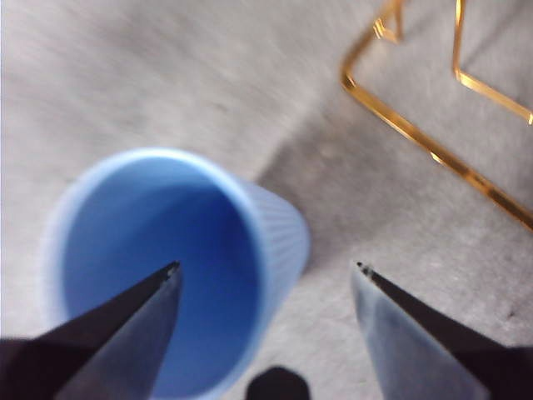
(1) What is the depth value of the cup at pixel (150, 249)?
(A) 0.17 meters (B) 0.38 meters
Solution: A
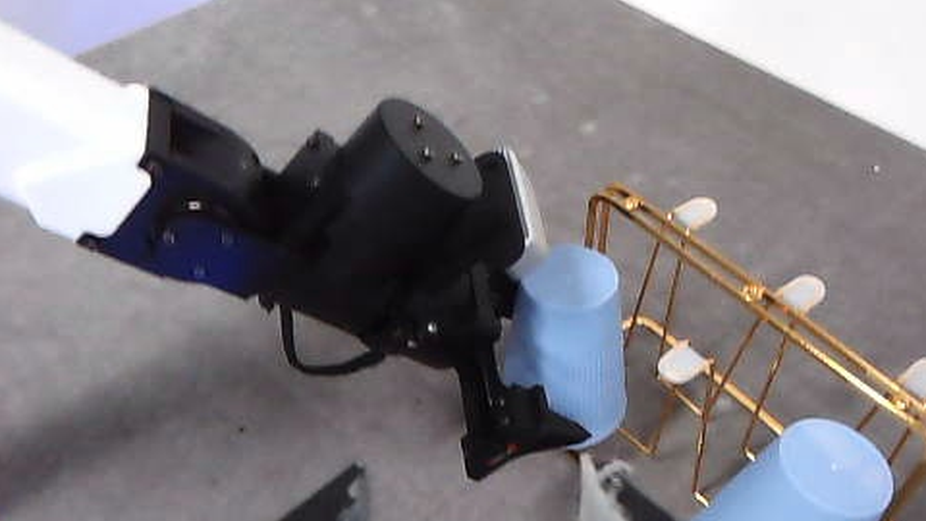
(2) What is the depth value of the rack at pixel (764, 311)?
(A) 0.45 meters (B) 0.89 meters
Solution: A
